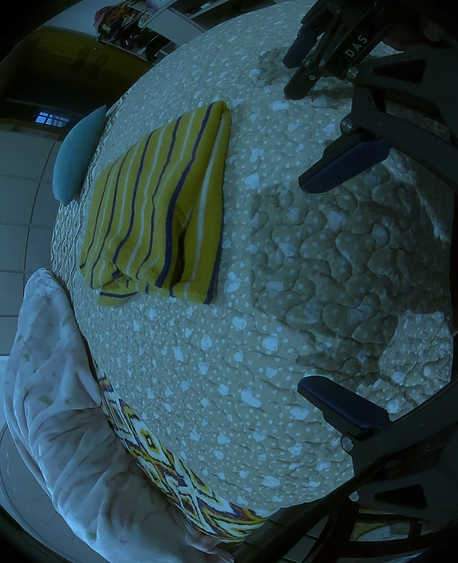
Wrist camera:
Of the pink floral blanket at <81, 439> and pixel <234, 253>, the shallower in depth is pixel <234, 253>.
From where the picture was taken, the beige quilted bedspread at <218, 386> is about 16.9 cm away.
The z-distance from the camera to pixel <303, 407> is 12.8 cm.
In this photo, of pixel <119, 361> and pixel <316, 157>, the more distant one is pixel <119, 361>.
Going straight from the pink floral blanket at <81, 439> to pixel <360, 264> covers 56.6 cm.
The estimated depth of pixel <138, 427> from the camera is 28.3 cm.
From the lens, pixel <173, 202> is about 16.6 cm away.
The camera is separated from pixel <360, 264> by 11.6 cm.
